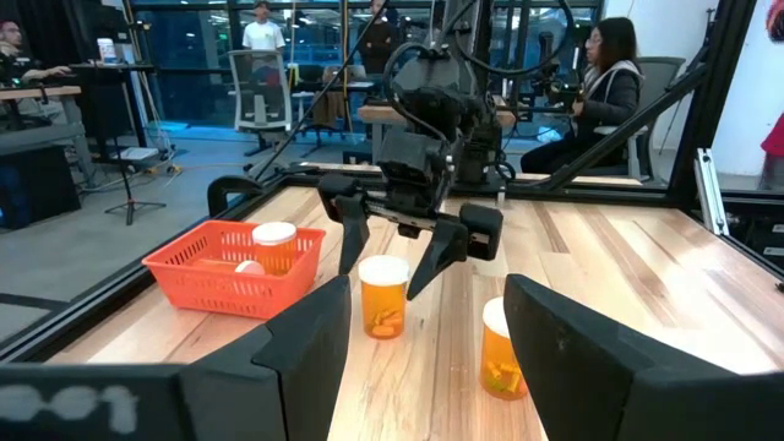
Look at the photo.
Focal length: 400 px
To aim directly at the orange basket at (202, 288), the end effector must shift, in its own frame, down.
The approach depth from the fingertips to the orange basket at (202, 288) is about 235 millimetres.
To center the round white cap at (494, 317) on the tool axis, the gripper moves 61 millimetres to the right and 105 millimetres down.
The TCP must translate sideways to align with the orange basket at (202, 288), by 194 millimetres to the left.
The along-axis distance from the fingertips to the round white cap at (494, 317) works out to 150 millimetres.
